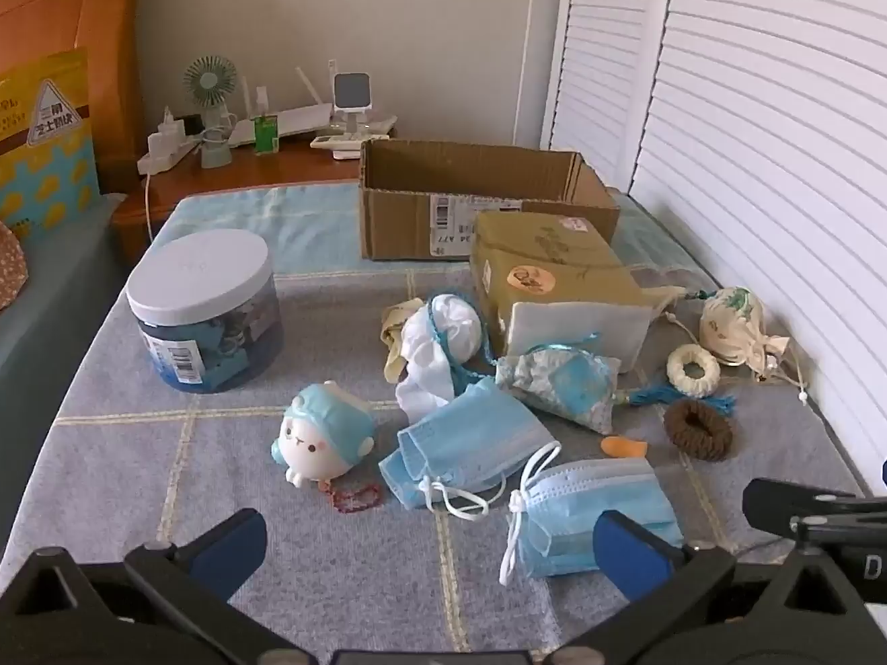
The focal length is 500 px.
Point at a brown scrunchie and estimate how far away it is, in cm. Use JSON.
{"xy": [699, 429], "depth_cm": 28.8}
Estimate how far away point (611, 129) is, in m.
0.703
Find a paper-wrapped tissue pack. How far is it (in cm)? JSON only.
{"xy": [561, 280], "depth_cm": 30.1}
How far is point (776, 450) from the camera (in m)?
0.281
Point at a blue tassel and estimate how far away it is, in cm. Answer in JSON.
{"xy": [656, 394], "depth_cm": 31.2}
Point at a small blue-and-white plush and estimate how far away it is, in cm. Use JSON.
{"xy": [323, 438], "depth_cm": 23.6}
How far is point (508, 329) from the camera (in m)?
0.299
